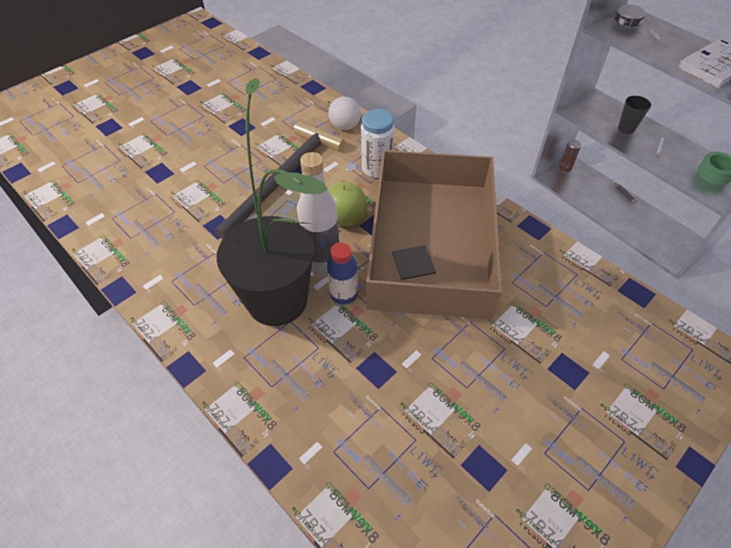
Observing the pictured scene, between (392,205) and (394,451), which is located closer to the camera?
(394,451)

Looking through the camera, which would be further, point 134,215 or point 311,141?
point 311,141

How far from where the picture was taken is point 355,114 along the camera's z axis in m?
1.093

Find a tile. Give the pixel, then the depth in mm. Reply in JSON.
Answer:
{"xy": [413, 262], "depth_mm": 912}

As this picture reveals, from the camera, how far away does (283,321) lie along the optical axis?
0.838 meters

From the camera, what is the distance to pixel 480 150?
2331 millimetres

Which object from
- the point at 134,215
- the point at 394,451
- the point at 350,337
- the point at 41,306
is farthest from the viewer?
the point at 41,306

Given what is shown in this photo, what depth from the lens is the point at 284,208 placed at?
3.164 feet

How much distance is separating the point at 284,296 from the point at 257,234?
0.106 metres

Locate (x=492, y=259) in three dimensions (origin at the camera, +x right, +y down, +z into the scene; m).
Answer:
(0.204, -0.023, 0.863)

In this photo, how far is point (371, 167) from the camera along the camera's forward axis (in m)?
1.022

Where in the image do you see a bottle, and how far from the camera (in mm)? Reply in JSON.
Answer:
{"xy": [319, 216], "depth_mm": 789}

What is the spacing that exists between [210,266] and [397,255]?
321mm

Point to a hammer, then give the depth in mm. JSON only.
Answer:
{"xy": [288, 165], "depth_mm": 1035}

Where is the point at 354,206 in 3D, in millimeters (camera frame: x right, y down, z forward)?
(-20, -115, 921)

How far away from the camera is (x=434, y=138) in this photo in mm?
2381

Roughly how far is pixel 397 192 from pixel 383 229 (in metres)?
0.099

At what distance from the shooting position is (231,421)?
75.4cm

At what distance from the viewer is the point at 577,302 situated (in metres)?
0.869

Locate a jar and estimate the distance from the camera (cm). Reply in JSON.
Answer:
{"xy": [376, 139], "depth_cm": 96.6}

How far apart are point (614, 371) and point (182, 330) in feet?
2.164
